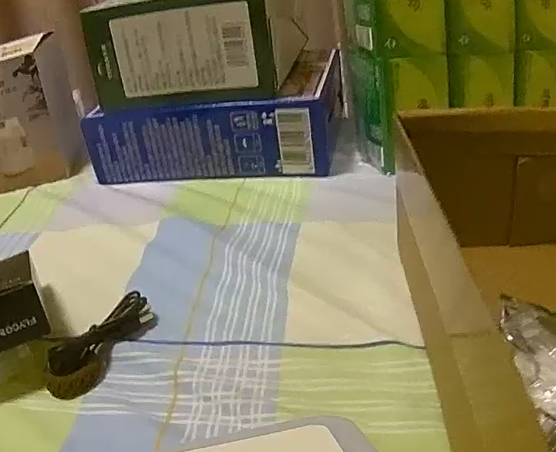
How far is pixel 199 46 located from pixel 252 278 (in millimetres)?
262

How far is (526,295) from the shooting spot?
0.44 metres

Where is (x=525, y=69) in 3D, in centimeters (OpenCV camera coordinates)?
(27.5, -18.7, 60.5)

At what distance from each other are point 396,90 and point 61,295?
387 millimetres

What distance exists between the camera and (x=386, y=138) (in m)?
0.62

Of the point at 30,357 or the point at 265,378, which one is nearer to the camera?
the point at 265,378

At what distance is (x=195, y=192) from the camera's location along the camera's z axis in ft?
2.11

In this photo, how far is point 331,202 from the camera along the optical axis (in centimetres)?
59.4

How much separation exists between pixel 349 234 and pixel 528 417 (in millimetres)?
359

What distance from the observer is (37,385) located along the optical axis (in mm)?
413

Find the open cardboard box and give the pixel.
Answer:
(458, 345)

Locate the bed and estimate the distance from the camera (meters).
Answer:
(239, 251), 0.529 meters

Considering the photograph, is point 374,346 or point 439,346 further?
point 374,346

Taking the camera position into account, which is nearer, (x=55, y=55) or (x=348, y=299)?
(x=348, y=299)

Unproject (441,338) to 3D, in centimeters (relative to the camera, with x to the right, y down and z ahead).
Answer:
(9.6, 6.3, 33.0)

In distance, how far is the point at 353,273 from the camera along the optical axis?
1.591 feet

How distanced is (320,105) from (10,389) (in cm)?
40.4

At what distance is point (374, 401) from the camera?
365 millimetres

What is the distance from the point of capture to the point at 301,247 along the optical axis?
525 millimetres
